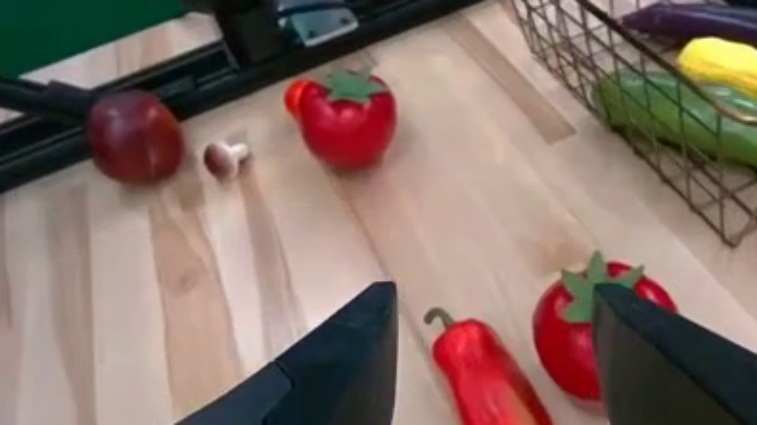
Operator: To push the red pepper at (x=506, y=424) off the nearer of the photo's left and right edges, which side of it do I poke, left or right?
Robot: Left.
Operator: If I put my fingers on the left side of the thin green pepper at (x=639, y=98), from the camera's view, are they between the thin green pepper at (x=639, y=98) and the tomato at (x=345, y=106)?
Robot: Yes.
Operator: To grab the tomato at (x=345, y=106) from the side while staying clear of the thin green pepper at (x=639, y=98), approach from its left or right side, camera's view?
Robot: Left.
